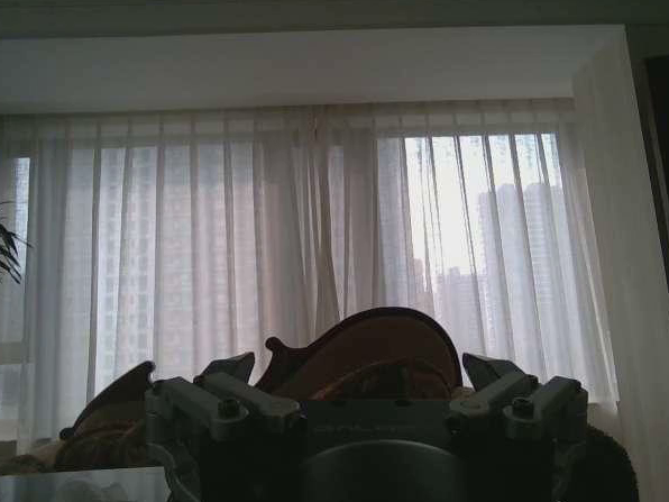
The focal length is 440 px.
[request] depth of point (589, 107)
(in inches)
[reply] 83.8 in
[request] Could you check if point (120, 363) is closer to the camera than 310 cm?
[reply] Yes
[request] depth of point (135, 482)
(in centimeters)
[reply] 58.7 cm
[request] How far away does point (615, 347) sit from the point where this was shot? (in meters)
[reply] 2.004 m
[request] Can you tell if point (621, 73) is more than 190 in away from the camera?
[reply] No
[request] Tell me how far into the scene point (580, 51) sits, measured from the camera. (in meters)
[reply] 2.051 m
